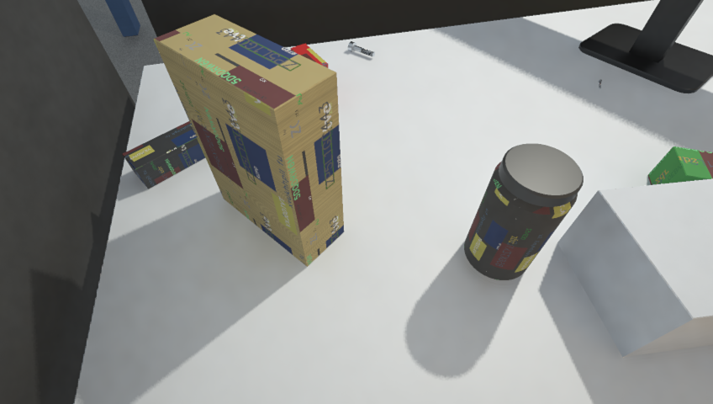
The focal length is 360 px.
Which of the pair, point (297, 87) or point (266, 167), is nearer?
point (297, 87)

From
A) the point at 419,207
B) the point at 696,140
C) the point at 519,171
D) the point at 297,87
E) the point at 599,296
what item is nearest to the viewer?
the point at 297,87

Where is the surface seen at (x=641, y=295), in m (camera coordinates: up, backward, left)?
(-0.084, -0.327, -0.258)

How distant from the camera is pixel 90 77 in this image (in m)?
0.600

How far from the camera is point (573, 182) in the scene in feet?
1.012

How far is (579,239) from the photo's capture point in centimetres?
40.2

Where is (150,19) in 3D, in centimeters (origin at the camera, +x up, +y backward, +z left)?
(42.4, -84.2, 47.9)

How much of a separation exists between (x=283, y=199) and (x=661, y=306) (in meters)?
0.343

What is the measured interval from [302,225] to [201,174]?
23.5 centimetres

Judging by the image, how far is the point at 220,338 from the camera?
369 millimetres

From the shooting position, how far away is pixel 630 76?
0.679 meters

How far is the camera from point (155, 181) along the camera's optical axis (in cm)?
49.9

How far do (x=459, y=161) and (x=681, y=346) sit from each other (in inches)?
12.47

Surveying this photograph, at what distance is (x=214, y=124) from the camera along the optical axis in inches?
13.50

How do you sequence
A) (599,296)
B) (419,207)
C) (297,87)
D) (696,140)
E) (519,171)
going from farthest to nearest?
(696,140), (419,207), (599,296), (519,171), (297,87)

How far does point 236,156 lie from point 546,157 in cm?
29.1

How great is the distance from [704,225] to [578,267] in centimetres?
11.4

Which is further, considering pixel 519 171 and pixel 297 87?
pixel 519 171

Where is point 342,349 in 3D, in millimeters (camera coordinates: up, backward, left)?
(-148, -362, 14)

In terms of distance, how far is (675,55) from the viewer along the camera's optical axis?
70.7cm

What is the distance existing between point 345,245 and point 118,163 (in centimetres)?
46.9

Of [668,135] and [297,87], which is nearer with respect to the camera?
[297,87]

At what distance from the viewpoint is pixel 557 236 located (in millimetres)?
448
